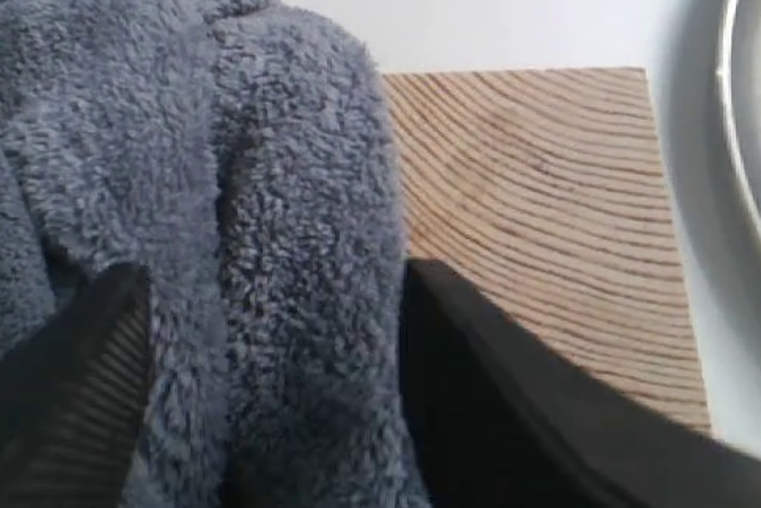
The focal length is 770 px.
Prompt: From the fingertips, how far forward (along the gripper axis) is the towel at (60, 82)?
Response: Approximately 2.2 inches.

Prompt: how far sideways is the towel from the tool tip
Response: 1.8 inches to the left.

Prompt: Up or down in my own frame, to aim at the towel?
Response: Up.

